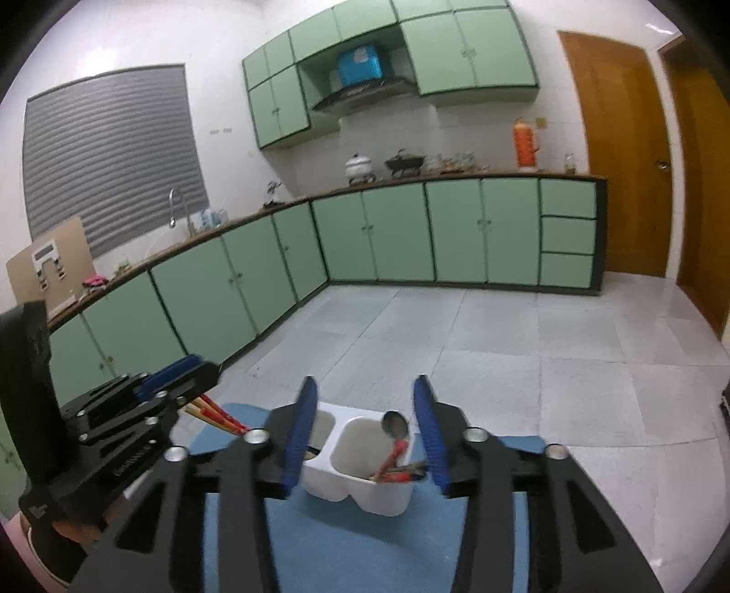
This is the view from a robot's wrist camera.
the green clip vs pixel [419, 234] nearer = Not in view
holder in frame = Yep
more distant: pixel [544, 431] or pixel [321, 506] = pixel [544, 431]
